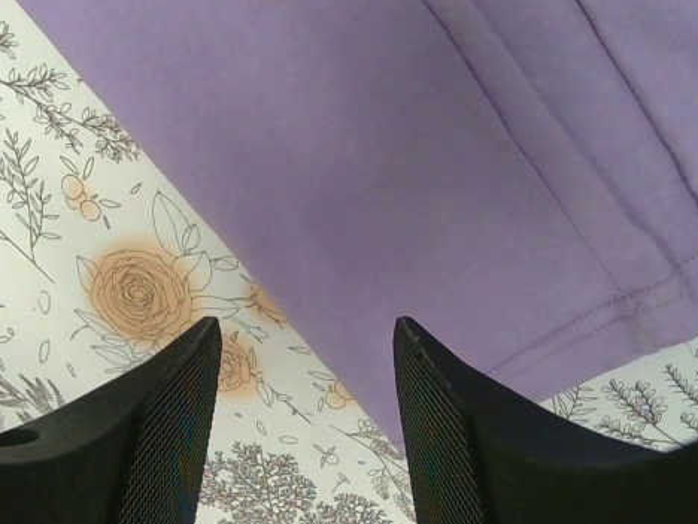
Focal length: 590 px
Prompt: Which of these two is further from the camera: the spot at (x=75, y=288), the spot at (x=607, y=169)? Tell me briefly.
Response: Probably the spot at (x=75, y=288).

Prompt: need distance the spot at (x=6, y=114) to the spot at (x=400, y=518)
In millimeters, please. Answer in a sentence.
Response: It's about 226 millimetres.

Prompt: Say how far the spot at (x=607, y=169) is from the spot at (x=521, y=339). In millimeters, please. Tell me briefly.
Response: Around 65 millimetres, point to point.

Prompt: In terms of distance to the camera, which is greater: the spot at (x=521, y=339) or the spot at (x=400, y=518)? Tell me briefly.
Response: the spot at (x=400, y=518)

